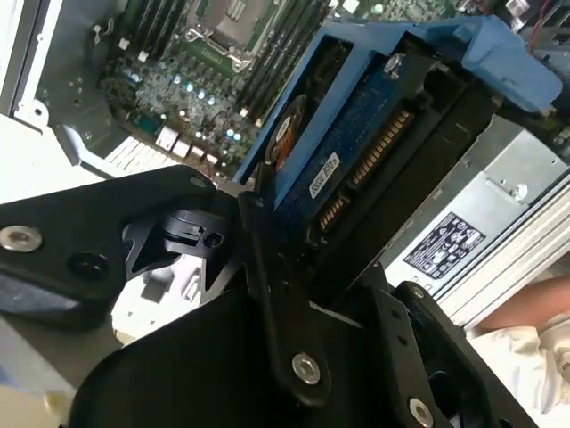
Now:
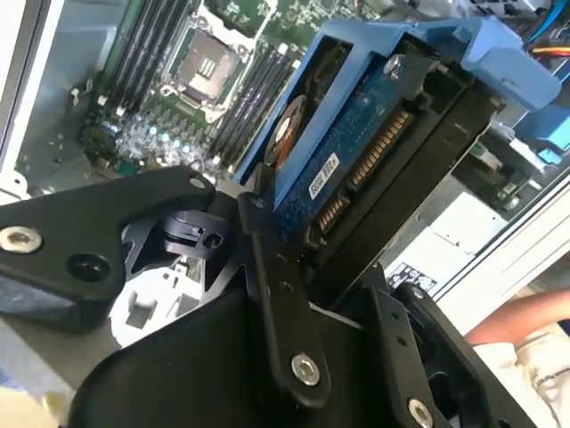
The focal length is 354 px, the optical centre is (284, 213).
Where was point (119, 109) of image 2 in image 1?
[142, 54]
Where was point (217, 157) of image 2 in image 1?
[244, 110]
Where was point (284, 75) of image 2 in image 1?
[319, 18]
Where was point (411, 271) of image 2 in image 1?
[460, 223]
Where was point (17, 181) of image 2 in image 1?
[38, 111]
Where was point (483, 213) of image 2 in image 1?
[541, 156]
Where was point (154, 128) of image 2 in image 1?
[178, 78]
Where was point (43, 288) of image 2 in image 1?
on the gripper
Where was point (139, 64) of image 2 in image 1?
[163, 5]
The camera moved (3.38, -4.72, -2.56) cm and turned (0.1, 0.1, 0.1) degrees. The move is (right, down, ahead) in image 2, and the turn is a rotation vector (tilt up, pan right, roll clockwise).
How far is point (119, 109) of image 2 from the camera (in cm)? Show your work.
Match in image 1: (142, 54)
Lens distortion: small
Without the rotation = (142, 54) rotated by (-0.1, -0.1, -0.1) degrees = (141, 55)
Disparity in y = 55 - 109 = -54 px
Pixels from centre = 55 - 213 = -158 px
Depth = (focal length * move down - pixels from centre * move ahead) / disparity = (354 * (-4.72) - (-158) * (-2.56)) / (-54) = (-1670.88 - 404.48) / (-54) = -2075.36 / (-54) = 38.4 cm
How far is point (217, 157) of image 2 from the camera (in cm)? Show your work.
Match in image 1: (244, 110)
Lens distortion: small
Without the rotation = (244, 110) rotated by (-0.1, -0.1, -0.1) degrees = (243, 111)
Disparity in y = 111 - 157 = -46 px
Pixels from centre = 111 - 213 = -102 px
Depth = (focal length * move down - pixels from centre * move ahead) / disparity = (354 * (-4.72) - (-102) * (-2.56)) / (-46) = (-1670.88 - 261.12) / (-46) = -1932 / (-46) = 42.0 cm
